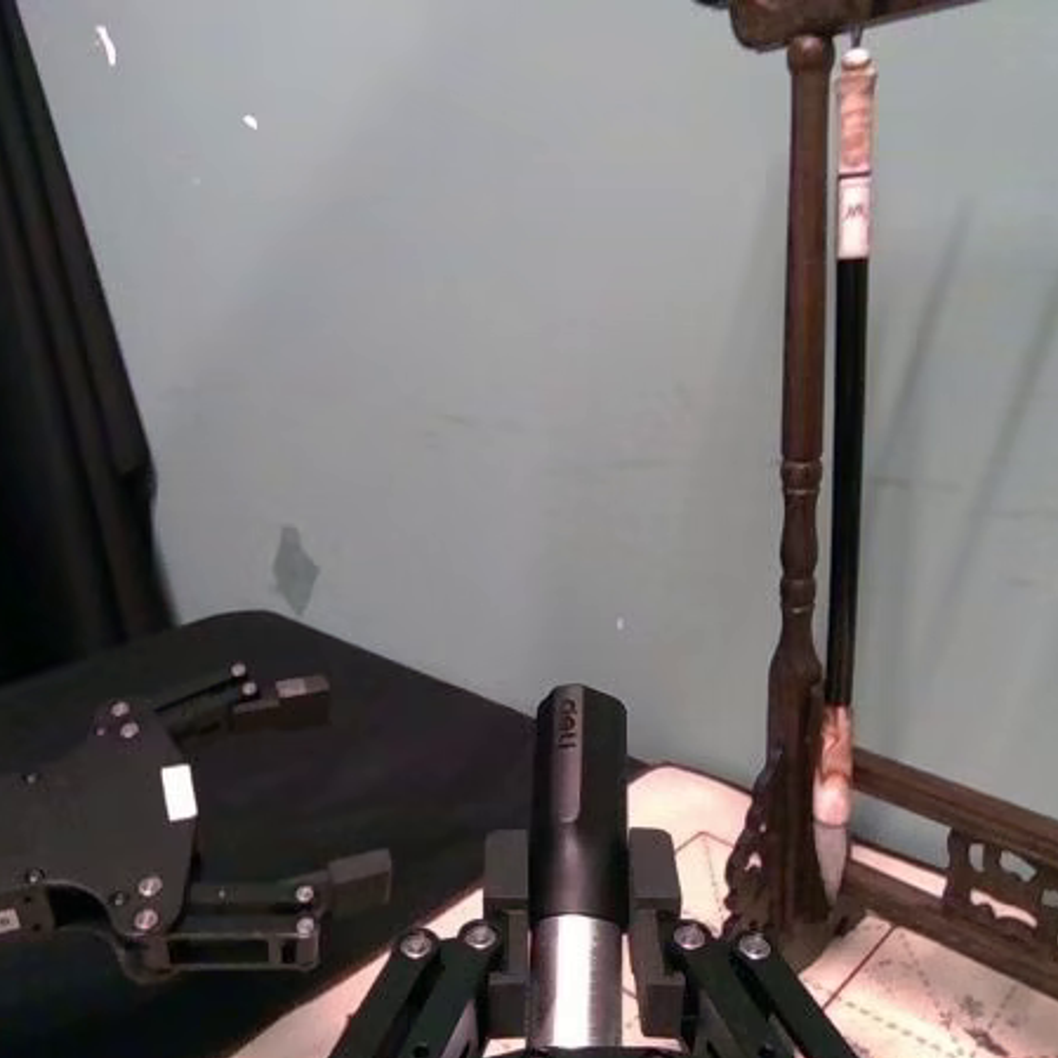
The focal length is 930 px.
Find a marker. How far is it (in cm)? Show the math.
Pixel: (578, 870)
Edge pixels: (528, 870), (627, 871)
Apparent size = √((627 - 528)² + (871 - 870)²) = 99 px
Physical size ≈ 1.7 cm
Depth = focal length · physical size / apparent size = 930 · 1.7 / 99 = 16.0 cm
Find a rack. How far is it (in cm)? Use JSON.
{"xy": [804, 517], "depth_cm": 29.6}
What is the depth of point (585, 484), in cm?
50.8
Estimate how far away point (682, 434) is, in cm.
45.3
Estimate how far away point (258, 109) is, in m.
0.615
